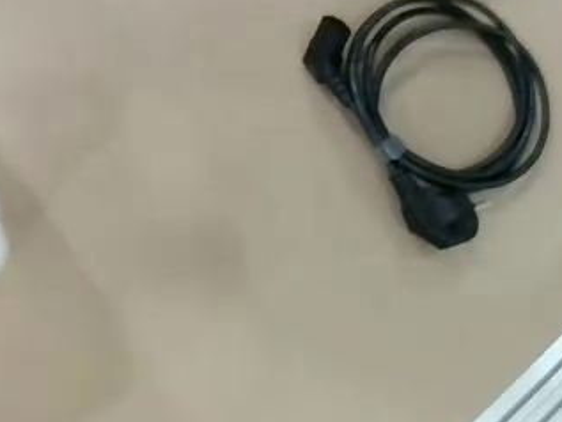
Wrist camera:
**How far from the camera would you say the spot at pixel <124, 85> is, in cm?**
42.7

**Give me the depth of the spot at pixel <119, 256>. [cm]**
40.2

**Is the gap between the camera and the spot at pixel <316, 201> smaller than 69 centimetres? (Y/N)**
Y.

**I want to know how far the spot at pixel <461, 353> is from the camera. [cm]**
41.4

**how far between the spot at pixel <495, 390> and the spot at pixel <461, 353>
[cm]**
3.7

